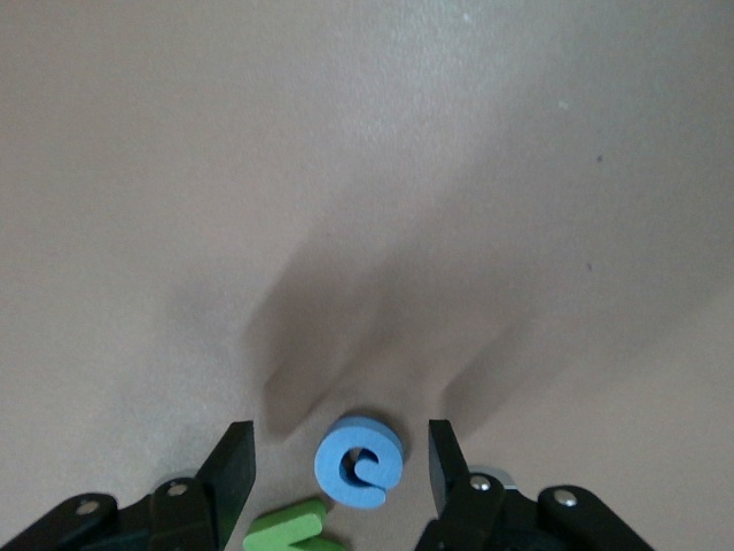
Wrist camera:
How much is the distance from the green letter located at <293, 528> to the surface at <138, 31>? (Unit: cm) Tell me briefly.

Roughly 18.4 cm in a straight line.

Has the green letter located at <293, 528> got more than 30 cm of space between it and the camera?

Nope.

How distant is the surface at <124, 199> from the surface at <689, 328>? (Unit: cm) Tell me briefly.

It's about 20.5 cm.

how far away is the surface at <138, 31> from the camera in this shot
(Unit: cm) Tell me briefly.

About 14.8 cm from the camera.

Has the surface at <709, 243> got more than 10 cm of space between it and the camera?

Yep.

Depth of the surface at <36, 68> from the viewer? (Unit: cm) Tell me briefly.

15.1 cm, roughly.

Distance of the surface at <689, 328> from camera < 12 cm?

Nope.

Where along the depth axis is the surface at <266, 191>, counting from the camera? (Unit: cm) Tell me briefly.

Roughly 15.4 cm from the viewpoint.

